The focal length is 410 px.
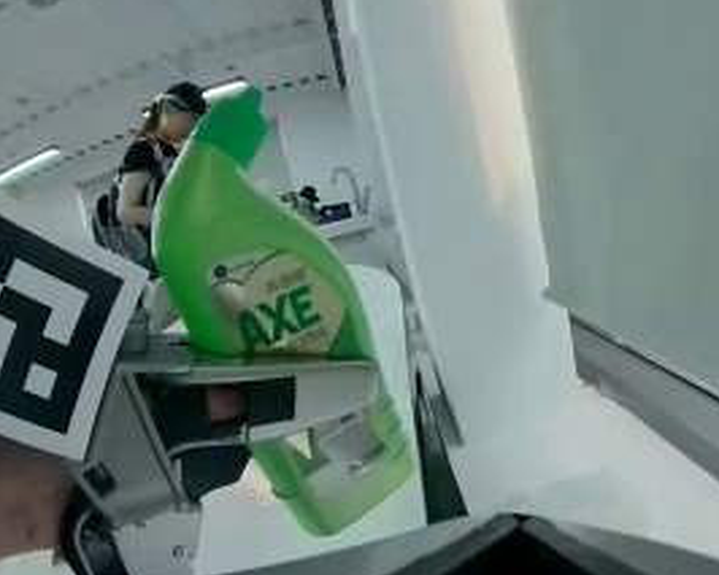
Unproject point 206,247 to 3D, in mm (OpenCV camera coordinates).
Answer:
(-69, -18, 193)

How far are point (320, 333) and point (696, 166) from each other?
9.53 inches

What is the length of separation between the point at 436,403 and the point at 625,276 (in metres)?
0.476

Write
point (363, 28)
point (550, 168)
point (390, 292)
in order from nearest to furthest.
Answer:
1. point (550, 168)
2. point (363, 28)
3. point (390, 292)

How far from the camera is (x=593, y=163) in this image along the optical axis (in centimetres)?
32.0

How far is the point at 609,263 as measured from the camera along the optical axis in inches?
12.70

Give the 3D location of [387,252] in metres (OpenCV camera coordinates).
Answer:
(0.097, -0.126, 1.486)

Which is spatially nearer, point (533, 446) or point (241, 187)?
point (241, 187)

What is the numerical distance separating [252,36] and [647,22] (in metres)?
4.486

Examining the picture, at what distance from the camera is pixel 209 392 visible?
17.1cm

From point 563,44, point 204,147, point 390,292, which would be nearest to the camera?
point 204,147

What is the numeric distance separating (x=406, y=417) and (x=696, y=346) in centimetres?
34.8

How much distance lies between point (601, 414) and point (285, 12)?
4.218m

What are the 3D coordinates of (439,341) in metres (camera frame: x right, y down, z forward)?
(0.103, 0.072, 0.535)

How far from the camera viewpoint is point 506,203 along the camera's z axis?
0.499 m

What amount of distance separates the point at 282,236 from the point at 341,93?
16.155ft

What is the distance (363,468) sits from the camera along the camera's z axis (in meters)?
0.223

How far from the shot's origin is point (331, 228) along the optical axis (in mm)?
1484

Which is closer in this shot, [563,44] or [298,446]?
[298,446]

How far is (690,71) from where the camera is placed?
0.568 feet

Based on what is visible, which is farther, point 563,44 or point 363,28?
point 363,28

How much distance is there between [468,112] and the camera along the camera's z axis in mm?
482

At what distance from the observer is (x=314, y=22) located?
3824 millimetres
